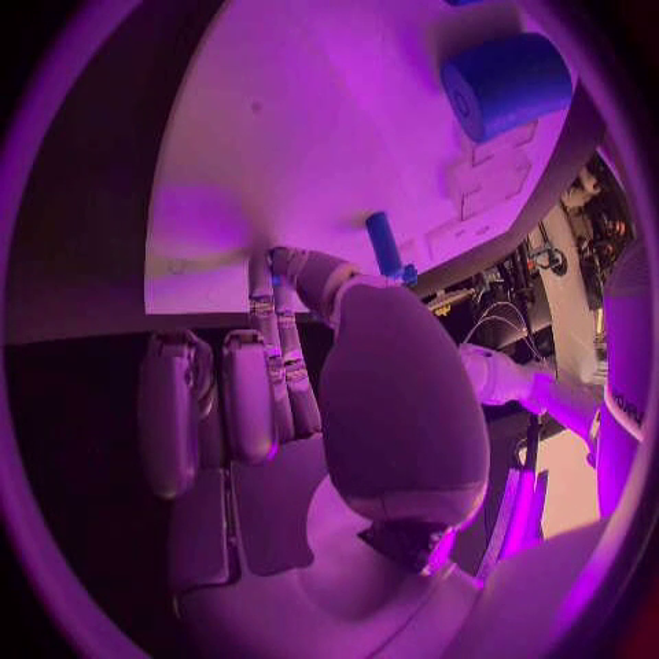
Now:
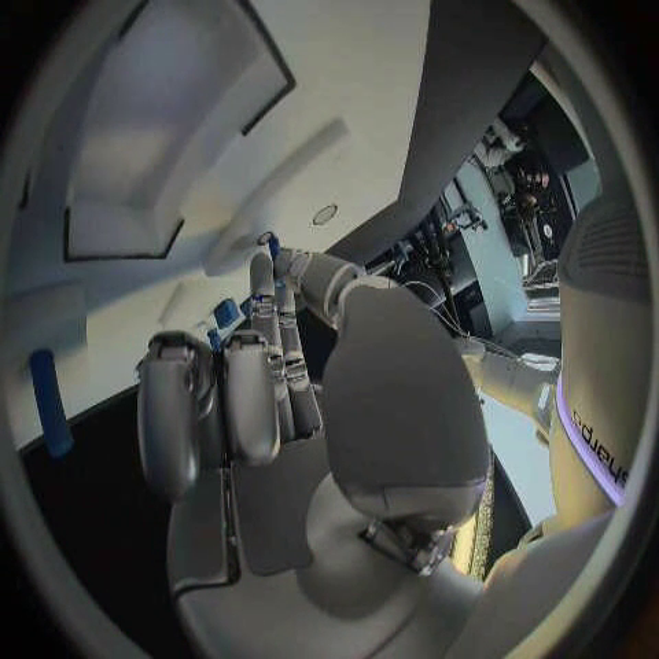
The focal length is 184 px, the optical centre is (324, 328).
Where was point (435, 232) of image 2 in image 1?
[521, 263]
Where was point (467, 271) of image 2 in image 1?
[545, 312]
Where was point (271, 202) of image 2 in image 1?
[473, 216]
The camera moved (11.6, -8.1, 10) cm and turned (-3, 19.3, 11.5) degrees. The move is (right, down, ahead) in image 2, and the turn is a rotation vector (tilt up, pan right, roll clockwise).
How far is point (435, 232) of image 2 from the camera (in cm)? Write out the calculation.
Same point in image 1: (521, 263)
Lens distortion: too large to triangulate
Depth ~ 52.1 cm
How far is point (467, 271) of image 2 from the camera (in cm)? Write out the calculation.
Same point in image 1: (545, 312)
Lens distortion: too large to triangulate
Depth ~ 120.6 cm
